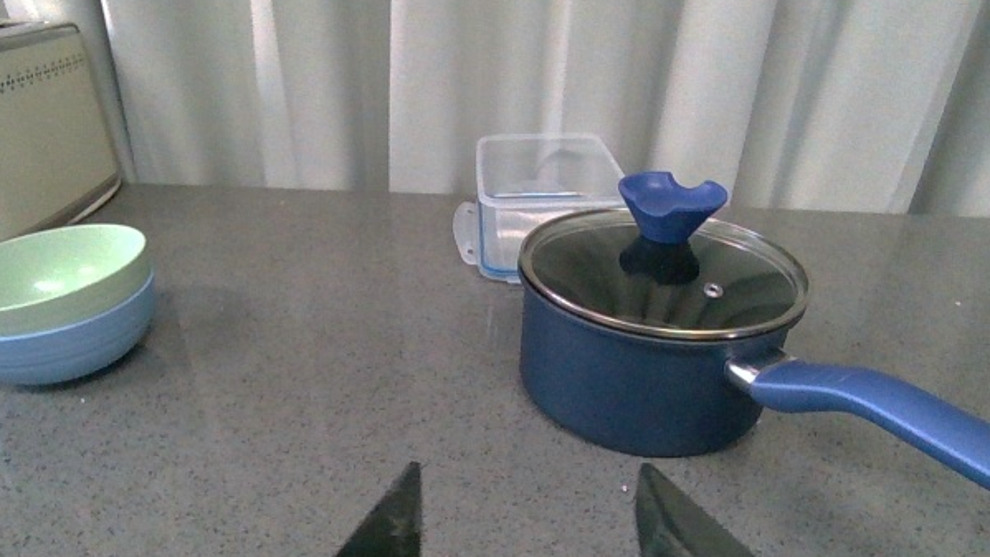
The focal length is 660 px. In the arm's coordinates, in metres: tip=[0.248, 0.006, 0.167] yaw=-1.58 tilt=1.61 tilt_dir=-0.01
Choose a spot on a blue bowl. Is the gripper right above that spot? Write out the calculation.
Blue bowl: pixel (76, 349)
Going straight down, the gripper lands: below the picture
Error right in the picture ≈ -0.252 m
Error up in the picture ≈ 0.275 m
Picture right, in the arm's axes = (cos(yaw), sin(yaw)) = (cos(-1.58), sin(-1.58)) = (-0.009, -1.000)
Picture up, in the arm's axes = (-sin(yaw), cos(yaw)) = (1.000, -0.009)
Move = error right × picture right + error up × picture up = -0.252 × (-0.009, -1.000) + 0.275 × (1.000, -0.009) = (0.277, 0.250) m
Target = tip + move = (0.248, 0.006) + (0.277, 0.250) = (0.525, 0.256) m
Length of the move = √(0.277² + 0.250²) = 0.373 m
Lined up (within 0.02 m)? 0.373 ≥ 0.02, so no
